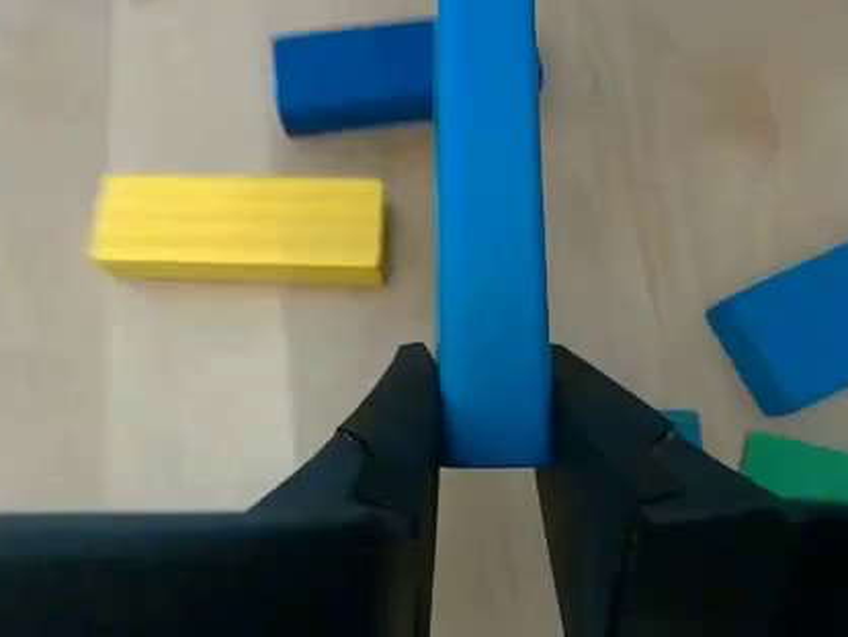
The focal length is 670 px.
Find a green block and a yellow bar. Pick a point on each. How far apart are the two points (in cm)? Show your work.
Green block: pixel (806, 472), depth ≈ 14.9 cm
Yellow bar: pixel (195, 228), depth ≈ 16.5 cm
Gap in the image plane ≈ 15.3 cm
Depth gap = 16.5 - 14.9 = 1.6 cm
Total distance = sqrt(gap in the image plane^2 + depth gap^2) = sqrt(15.3^2 + 1.6^2) = 15.4 cm
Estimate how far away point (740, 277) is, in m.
0.171
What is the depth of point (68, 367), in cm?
16.7
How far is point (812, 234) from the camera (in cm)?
17.4
